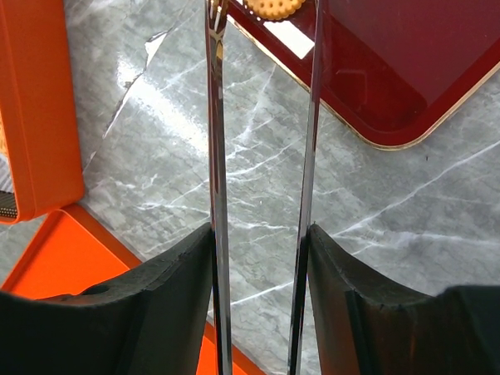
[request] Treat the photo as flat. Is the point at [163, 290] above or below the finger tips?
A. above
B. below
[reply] B
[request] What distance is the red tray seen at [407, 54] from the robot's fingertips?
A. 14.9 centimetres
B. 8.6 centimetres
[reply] A
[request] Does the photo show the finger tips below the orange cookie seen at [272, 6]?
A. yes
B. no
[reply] A
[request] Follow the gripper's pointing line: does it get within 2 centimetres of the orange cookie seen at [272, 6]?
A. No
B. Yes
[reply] A
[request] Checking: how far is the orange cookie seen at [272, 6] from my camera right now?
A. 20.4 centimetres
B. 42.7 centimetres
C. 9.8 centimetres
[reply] A
